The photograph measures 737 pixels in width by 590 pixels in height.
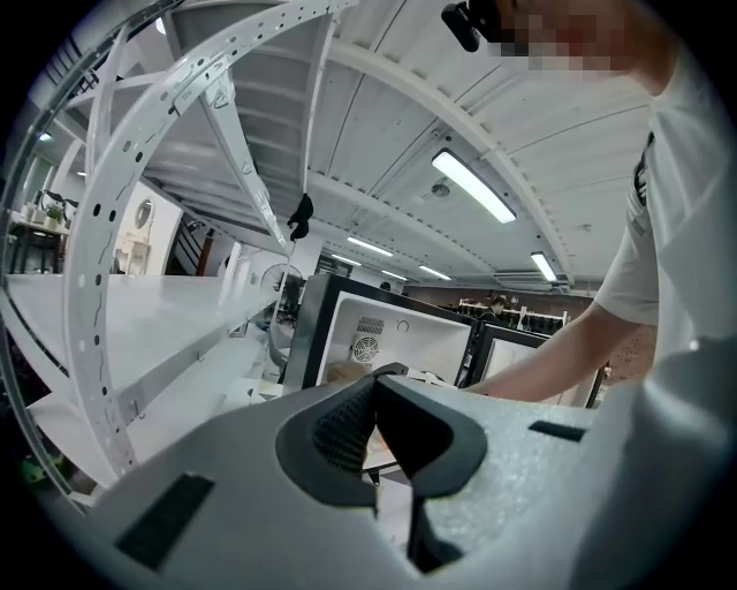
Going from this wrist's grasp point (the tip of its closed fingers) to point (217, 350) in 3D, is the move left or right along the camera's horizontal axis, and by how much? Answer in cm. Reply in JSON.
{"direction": "left", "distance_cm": 99.6}

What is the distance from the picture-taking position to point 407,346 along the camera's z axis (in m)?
0.587

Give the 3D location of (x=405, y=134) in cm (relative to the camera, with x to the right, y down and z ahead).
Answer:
(36.1, -160.3, 138.7)

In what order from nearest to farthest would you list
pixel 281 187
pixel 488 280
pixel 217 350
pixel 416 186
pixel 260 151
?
pixel 260 151 → pixel 217 350 → pixel 281 187 → pixel 416 186 → pixel 488 280

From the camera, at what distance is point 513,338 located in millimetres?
362

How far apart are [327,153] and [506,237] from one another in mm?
3150

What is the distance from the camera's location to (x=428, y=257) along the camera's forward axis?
457.5 centimetres

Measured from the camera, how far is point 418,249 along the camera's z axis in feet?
14.203

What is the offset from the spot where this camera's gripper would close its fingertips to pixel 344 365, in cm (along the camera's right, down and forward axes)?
(-7.9, 15.2, 34.9)

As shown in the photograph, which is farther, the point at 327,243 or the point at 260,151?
the point at 327,243

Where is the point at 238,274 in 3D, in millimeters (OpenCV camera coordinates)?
(-1477, -193, 1682)

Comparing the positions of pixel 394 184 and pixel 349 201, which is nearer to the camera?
pixel 394 184

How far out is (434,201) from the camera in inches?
93.37

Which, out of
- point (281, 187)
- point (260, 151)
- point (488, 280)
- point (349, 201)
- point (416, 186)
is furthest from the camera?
point (488, 280)

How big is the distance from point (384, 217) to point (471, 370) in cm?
305.4

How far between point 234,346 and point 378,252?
155.79 inches

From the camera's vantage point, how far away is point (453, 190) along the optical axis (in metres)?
2.007

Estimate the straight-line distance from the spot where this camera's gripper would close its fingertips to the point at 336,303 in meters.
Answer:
0.177

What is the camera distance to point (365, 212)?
3.281m

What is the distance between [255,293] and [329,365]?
1182 mm

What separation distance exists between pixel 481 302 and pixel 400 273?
235.5 cm

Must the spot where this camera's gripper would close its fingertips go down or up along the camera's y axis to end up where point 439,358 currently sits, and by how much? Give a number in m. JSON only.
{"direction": "down", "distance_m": 0.155}

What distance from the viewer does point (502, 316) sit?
3742mm

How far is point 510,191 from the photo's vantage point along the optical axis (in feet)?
5.170

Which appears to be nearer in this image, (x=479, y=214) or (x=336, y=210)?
(x=479, y=214)

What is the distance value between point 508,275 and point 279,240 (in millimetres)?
4794

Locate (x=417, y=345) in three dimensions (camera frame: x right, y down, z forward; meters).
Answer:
(0.162, 0.183, 0.574)
